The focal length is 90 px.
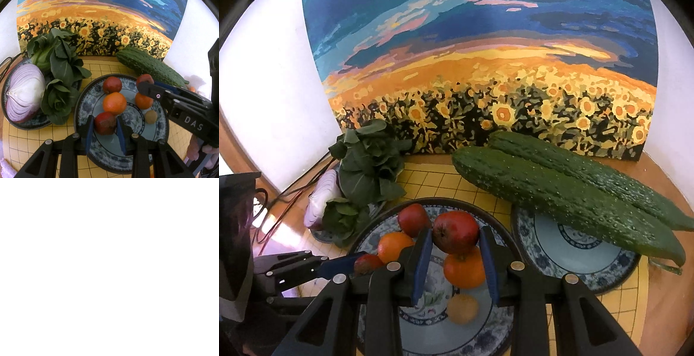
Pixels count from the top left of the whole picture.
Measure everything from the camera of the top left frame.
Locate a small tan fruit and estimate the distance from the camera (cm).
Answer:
(150, 117), 14.0 cm

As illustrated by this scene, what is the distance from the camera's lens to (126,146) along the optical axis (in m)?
0.066

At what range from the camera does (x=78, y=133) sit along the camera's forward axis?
0.076 metres

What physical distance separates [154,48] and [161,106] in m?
0.213

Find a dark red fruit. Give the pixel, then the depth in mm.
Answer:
(105,123), 103 mm

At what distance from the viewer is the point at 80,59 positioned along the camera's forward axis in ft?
0.466

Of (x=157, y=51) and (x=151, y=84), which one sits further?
(x=157, y=51)

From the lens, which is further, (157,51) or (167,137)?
(157,51)

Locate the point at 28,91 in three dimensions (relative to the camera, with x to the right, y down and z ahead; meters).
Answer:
(-0.096, 0.001, 0.077)

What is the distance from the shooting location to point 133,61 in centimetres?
17.5

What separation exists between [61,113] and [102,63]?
0.154 meters

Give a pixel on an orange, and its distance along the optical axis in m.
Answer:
(114, 103), 0.119 m

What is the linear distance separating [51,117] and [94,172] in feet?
0.319

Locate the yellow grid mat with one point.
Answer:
(23, 138)

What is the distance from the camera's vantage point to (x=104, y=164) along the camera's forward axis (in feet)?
0.280

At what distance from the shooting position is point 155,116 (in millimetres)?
141

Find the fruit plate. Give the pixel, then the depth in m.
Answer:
(84, 106), 0.129 m

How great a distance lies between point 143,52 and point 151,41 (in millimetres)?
86

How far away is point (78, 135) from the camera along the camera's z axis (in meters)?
0.073

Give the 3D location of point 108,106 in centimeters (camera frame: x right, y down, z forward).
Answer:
(-0.2, 2.3, 12.0)

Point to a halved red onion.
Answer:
(24,93)

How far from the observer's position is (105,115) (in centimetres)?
10.9
